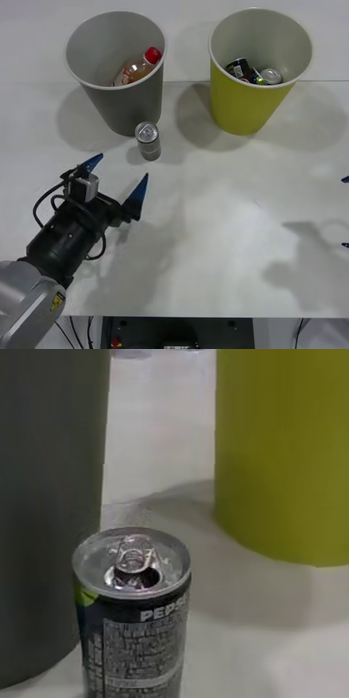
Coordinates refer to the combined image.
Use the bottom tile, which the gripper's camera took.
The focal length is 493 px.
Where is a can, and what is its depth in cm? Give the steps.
Location: (133, 636)
Edges: (80, 636), (185, 636)
Size in the image = 185 - 80 = 105 px
Actual size ≈ 4.8 cm
Depth = focal length * actual size / size in the image = 493 * 4.8 / 105 = 22.5 cm
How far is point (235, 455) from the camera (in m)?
0.369
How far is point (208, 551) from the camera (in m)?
0.400
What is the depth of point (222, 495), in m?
0.411
